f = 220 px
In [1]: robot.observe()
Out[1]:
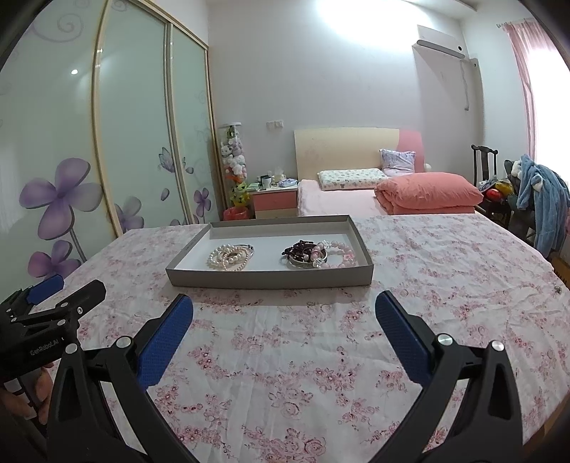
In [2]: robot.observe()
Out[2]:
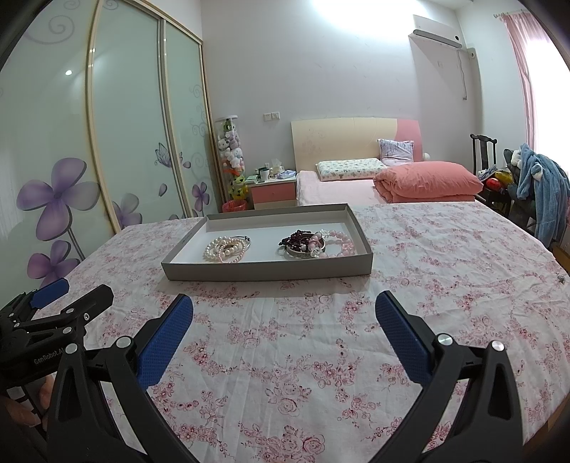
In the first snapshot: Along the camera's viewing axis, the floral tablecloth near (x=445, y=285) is 26 centimetres out.
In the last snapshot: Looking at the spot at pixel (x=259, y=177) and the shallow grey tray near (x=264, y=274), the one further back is the spot at pixel (x=259, y=177).
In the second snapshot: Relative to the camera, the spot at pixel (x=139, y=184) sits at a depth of 114 centimetres.
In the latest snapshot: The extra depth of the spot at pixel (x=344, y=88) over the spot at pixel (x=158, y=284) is 162 centimetres.
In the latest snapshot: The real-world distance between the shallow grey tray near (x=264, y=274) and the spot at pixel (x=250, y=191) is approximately 201 centimetres.
